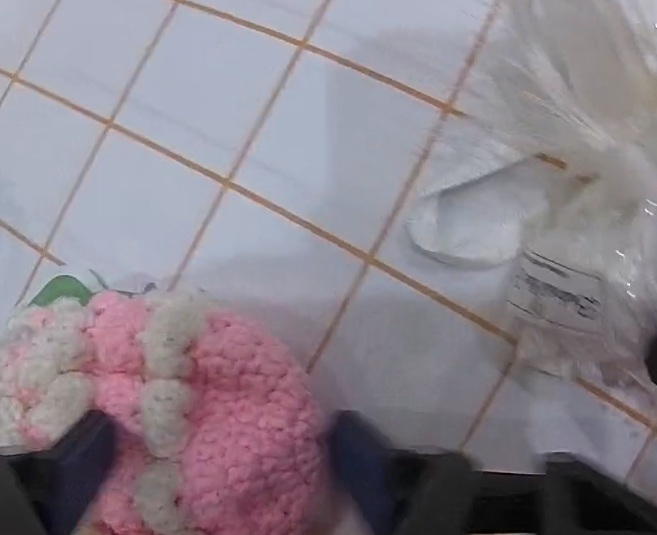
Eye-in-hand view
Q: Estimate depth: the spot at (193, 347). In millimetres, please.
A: 138
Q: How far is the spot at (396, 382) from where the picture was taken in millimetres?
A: 154
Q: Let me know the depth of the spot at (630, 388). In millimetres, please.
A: 142
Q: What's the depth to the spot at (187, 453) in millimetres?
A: 131
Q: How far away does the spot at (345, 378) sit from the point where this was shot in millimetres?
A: 156
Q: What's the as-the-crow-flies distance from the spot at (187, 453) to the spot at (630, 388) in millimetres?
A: 112
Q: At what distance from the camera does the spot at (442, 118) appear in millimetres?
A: 157
